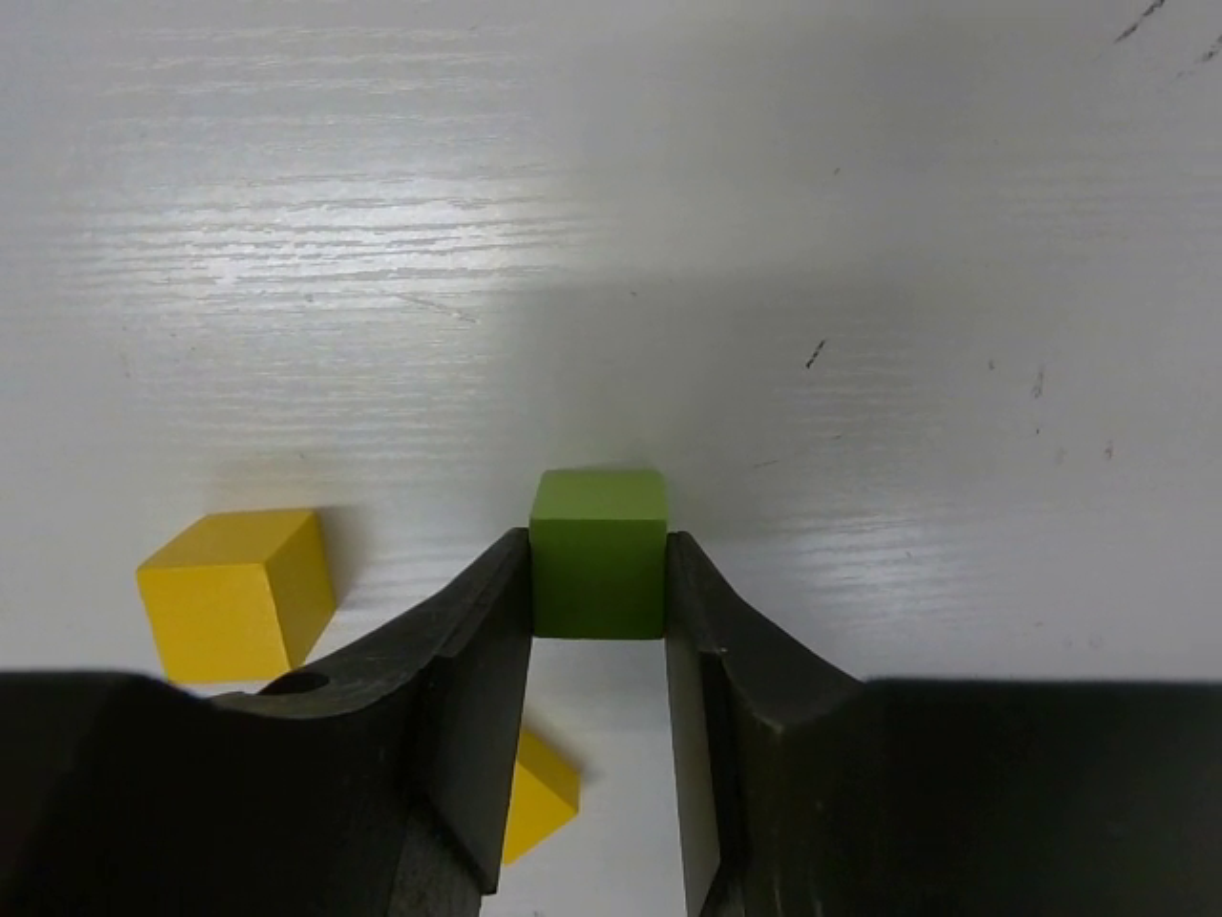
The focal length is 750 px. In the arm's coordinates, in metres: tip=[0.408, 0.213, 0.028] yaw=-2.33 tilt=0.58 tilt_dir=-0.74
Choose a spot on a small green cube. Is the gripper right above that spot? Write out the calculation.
Small green cube: at (596, 520)
Spot straight below the gripper: (598, 549)
Gap right in the image ≈ 0.000 m
Gap up in the image ≈ 0.011 m
Image right, in the arm's axes = (cos(yaw), sin(yaw)) = (cos(-2.33), sin(-2.33)) = (-0.688, -0.725)
Image up, in the arm's axes = (-sin(yaw), cos(yaw)) = (0.725, -0.688)
Move = gap right * image right + gap up * image up = 0.000 * (-0.688, -0.725) + 0.011 * (0.725, -0.688) = (0.008, -0.008) m
New position = tip + move = (0.408, 0.213) + (0.008, -0.008) = (0.416, 0.205) m
Distance to move = sqrt(0.008^2 + (-0.008)^2) = 0.011 m
Lined up (within 0.02 m)? 0.011 < 0.02, so yes
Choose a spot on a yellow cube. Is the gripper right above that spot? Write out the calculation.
Yellow cube: at (239, 600)
Spot straight below the gripper: (598, 549)
Gap right in the image ≈ -0.066 m
Gap up in the image ≈ -0.005 m
Image right, in the arm's axes = (cos(yaw), sin(yaw)) = (cos(-2.33), sin(-2.33)) = (-0.688, -0.725)
Image up, in the arm's axes = (-sin(yaw), cos(yaw)) = (0.725, -0.688)
Move = gap right * image right + gap up * image up = -0.066 * (-0.688, -0.725) + (-0.005) * (0.725, -0.688) = (0.042, 0.051) m
New position = tip + move = (0.408, 0.213) + (0.042, 0.051) = (0.450, 0.264) m
Distance to move = sqrt(0.042^2 + 0.051^2) = 0.066 m
Lined up (within 0.02 m)? 0.066 >= 0.02, so no
